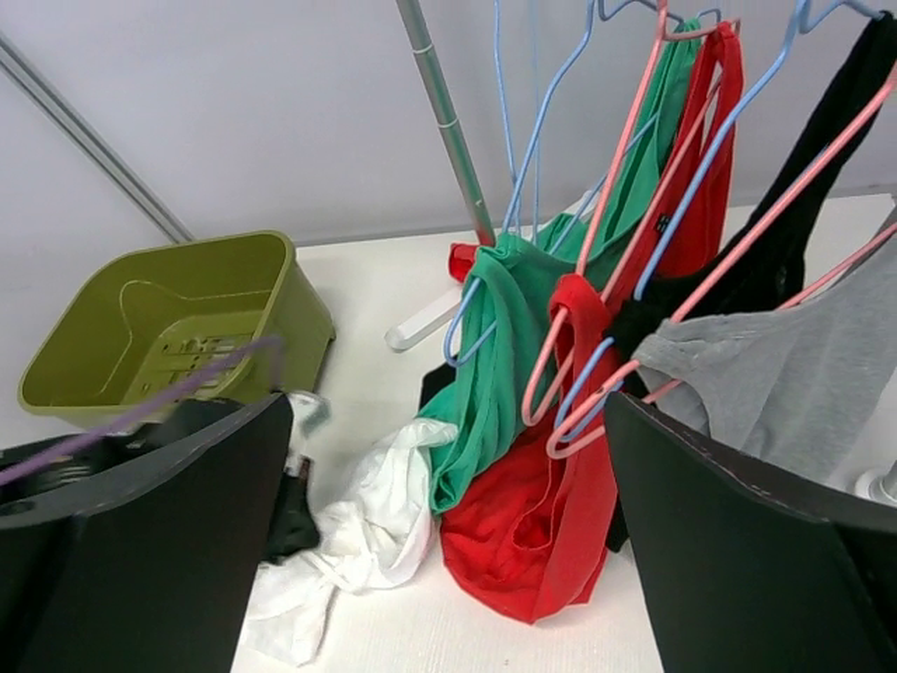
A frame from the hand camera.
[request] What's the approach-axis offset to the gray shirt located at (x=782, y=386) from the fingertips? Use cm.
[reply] 13.5 cm
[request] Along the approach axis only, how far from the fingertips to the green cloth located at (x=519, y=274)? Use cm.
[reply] 15.9 cm
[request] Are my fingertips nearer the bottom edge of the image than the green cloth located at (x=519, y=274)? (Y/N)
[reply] Y
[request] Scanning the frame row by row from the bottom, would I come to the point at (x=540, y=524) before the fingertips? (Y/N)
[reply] Y
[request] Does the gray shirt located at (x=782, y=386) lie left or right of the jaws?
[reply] Right
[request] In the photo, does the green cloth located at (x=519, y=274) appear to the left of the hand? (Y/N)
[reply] N
